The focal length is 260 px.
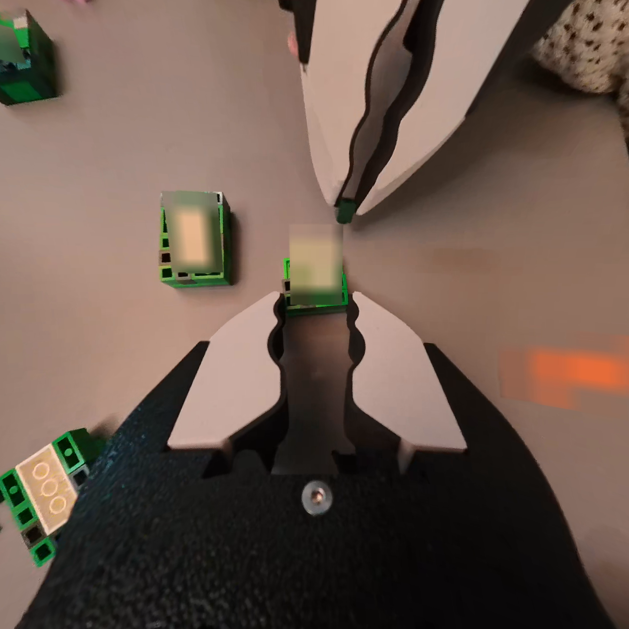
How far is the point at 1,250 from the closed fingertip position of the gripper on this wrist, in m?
0.178

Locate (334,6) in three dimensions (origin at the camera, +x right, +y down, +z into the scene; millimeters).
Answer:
(6, -95, 81)

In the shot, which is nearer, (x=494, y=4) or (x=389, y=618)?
(x=389, y=618)

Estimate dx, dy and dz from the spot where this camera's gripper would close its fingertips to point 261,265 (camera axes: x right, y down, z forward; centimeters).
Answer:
(-3.1, -1.9, 1.0)

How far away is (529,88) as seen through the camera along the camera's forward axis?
0.617 ft

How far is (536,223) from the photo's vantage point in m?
0.167

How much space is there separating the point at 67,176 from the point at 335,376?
0.653 ft

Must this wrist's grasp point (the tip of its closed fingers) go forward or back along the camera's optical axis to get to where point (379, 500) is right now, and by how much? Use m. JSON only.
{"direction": "back", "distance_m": 0.095}

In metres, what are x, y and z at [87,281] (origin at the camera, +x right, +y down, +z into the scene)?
(-0.126, -0.018, 0.147)

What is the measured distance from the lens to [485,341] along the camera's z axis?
0.150 meters

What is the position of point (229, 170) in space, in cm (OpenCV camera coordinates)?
(-5.3, -9.0, 16.5)

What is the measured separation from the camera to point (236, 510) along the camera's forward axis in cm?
4.8

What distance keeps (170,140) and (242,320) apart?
144mm

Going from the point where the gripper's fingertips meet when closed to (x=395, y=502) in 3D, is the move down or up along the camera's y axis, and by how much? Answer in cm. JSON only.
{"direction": "down", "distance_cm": 4.4}

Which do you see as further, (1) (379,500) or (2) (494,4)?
(2) (494,4)

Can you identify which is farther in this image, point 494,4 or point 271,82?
point 271,82

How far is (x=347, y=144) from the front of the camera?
0.108 meters

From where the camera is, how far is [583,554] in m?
0.130

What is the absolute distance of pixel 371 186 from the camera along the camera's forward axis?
0.120m

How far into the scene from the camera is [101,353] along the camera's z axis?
140mm

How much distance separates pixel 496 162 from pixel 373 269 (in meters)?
0.114

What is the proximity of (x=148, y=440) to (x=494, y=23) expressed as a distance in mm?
158

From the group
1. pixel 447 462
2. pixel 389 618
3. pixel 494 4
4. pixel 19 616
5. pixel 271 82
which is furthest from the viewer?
pixel 271 82

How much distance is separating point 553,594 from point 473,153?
21.3 cm

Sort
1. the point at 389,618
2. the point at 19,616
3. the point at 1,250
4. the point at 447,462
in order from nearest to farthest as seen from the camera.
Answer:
the point at 389,618 → the point at 447,462 → the point at 19,616 → the point at 1,250

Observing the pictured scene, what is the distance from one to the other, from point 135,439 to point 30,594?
0.137 m

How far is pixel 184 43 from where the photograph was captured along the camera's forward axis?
18.3 centimetres
